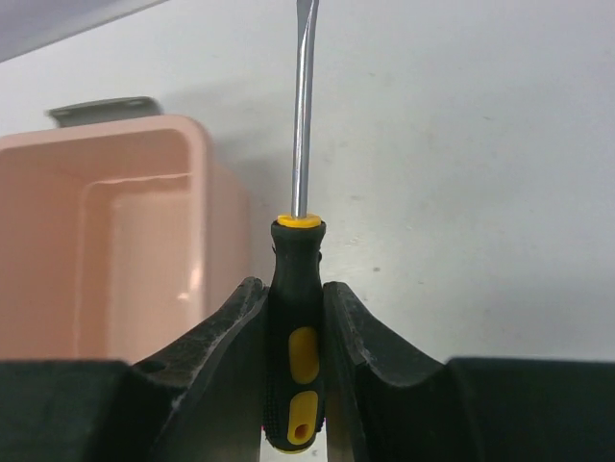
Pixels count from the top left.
[request] Judging by depth only, is the screwdriver near (296, 279) nearer to the viewer than the bin near (91, 231)?
[reply] Yes.
[request] Judging by depth only, is the spot at (602, 300) nearer to the viewer than the spot at (288, 314)?
[reply] No.
[request] Judging by depth only, is the spot at (204, 116) nearer to the viewer than the spot at (458, 269)?
[reply] No.
